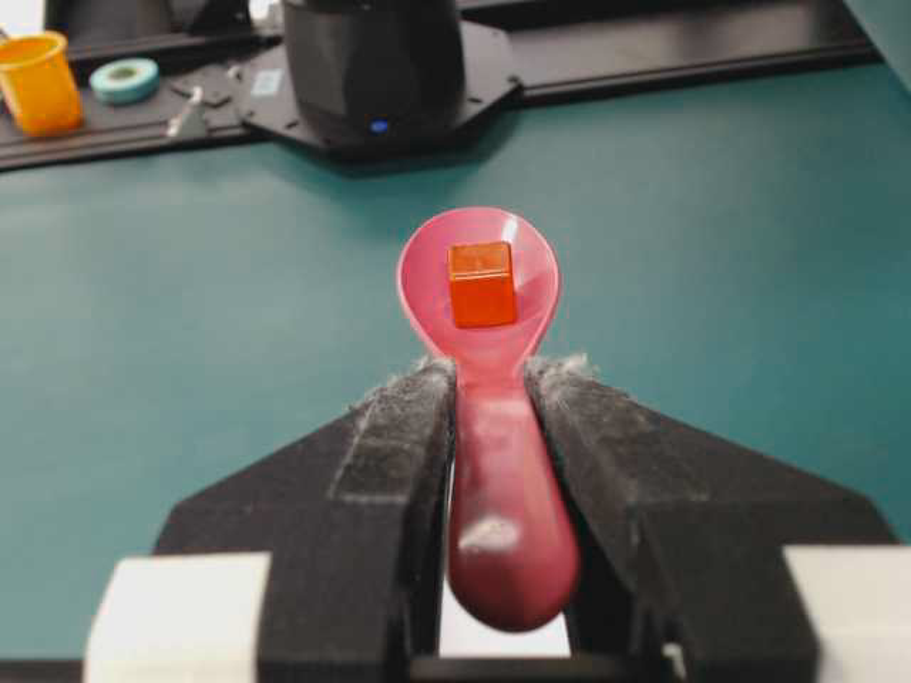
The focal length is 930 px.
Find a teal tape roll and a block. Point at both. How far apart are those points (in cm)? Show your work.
Teal tape roll: pixel (127, 80), depth ≈ 72.9 cm
Block: pixel (483, 281), depth ≈ 18.2 cm
Offset in the image plane ≈ 33.0 cm
Depth offset = 72.9 - 18.2 = 54.7 cm
Total distance = √(offset in the image plane² + depth offset²) = √(33.0² + 54.7²) = 63.9 cm
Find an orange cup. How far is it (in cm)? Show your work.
Location: (36, 83)
Edges: (26, 34), (50, 135)
Span in the image = √((50 - 26)² + (135 - 34)²) = 104 px
True span ≈ 7.8 cm
Distance from the camera = focal length × true span / span in the image = 930 × 7.8 / 104 = 69.8 cm
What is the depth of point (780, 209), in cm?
55.3
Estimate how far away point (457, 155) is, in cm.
62.6
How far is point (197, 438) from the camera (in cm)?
44.6
